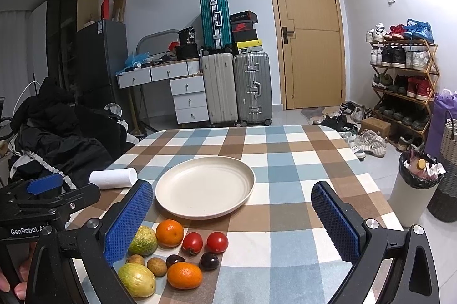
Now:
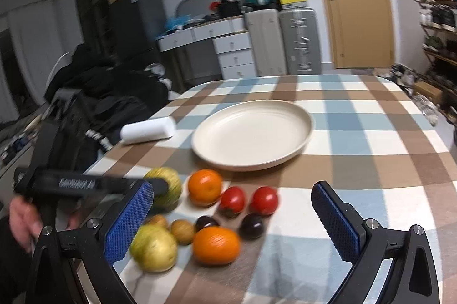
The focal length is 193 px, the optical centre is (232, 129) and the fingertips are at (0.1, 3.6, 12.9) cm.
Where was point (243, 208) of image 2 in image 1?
[201, 248]
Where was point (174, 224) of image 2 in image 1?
[150, 262]
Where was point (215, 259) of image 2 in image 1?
[185, 285]
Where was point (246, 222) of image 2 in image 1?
[204, 259]
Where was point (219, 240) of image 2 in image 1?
[188, 270]
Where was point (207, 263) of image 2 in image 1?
[179, 288]
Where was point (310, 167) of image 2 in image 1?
[252, 215]
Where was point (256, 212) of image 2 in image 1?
[211, 251]
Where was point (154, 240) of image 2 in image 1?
[138, 273]
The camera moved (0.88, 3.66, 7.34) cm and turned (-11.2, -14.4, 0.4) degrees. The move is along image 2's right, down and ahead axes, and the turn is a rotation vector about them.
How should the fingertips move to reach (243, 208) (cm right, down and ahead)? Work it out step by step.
In image 1: (201, 248)
Lens distortion: too large to triangulate
Estimated depth: about 21.3 cm
Right of the camera: about 1.3 cm
Down from the camera: about 9.3 cm
Offset = (right, down, depth) - fingertips = (1.3, 9.3, 21.3) - (0.1, 3.6, 12.9) = (1.2, 5.7, 8.4) cm
Would closing now pinch that exact spot? no
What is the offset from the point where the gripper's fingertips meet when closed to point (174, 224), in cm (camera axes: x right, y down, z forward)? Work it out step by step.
In image 1: (150, 262)
Lens distortion: too large to triangulate
Estimated depth: about 18.5 cm
Right of the camera: about -6.3 cm
Down from the camera: about 10.4 cm
Offset = (right, down, depth) - fingertips = (-6.3, 10.4, 18.5) - (0.1, 3.6, 12.9) = (-6.4, 6.8, 5.6) cm
Would closing now pinch that exact spot? no
